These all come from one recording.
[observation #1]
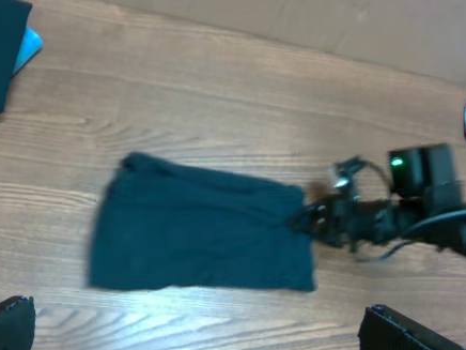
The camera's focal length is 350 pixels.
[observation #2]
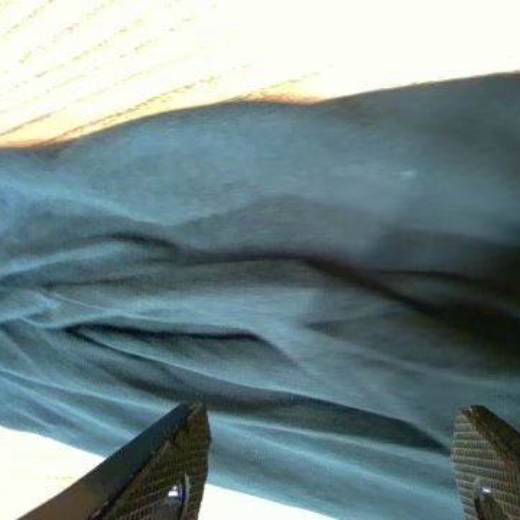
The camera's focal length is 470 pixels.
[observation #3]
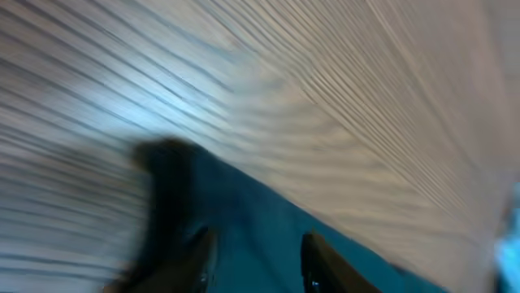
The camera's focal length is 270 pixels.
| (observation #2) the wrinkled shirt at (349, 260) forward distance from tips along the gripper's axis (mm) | 66 |
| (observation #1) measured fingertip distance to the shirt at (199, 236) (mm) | 418 |
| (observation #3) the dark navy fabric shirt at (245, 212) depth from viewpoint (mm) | 162 |
